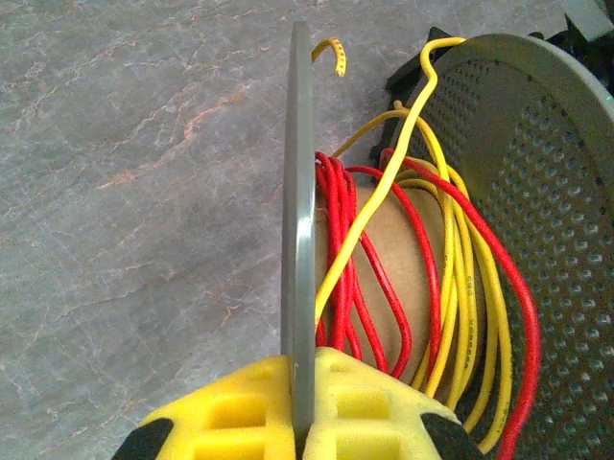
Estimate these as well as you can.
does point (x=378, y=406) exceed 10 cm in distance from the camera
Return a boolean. false
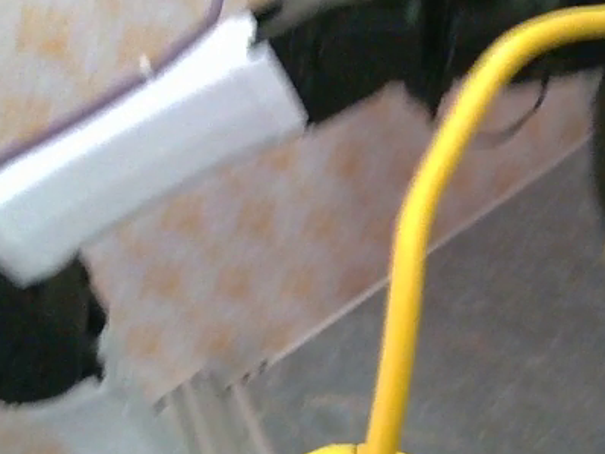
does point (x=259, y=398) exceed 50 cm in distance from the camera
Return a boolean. true
